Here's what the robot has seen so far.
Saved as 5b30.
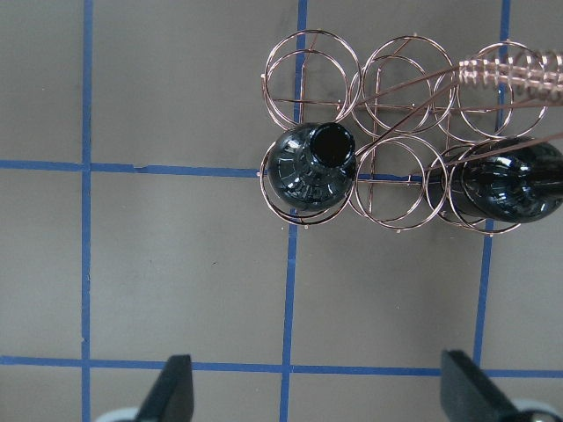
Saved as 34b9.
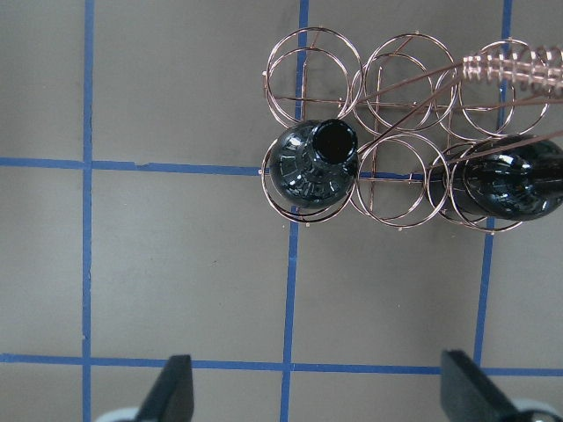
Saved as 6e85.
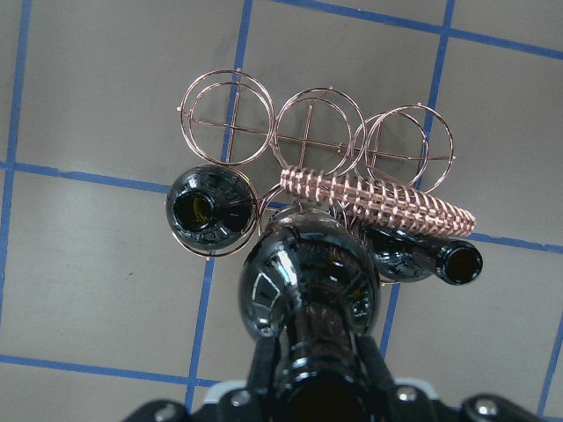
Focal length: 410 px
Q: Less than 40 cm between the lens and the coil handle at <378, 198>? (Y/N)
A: Y
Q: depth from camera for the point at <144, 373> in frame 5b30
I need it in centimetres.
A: 49.8
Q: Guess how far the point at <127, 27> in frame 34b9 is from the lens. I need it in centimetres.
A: 45.9
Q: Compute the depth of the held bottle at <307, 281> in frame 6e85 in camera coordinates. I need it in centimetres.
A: 17.4
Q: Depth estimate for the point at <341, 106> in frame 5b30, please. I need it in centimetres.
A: 47.5
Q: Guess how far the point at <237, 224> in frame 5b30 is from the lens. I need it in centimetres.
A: 48.4
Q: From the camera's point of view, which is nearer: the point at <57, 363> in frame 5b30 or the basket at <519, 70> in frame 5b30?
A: basket at <519, 70> in frame 5b30
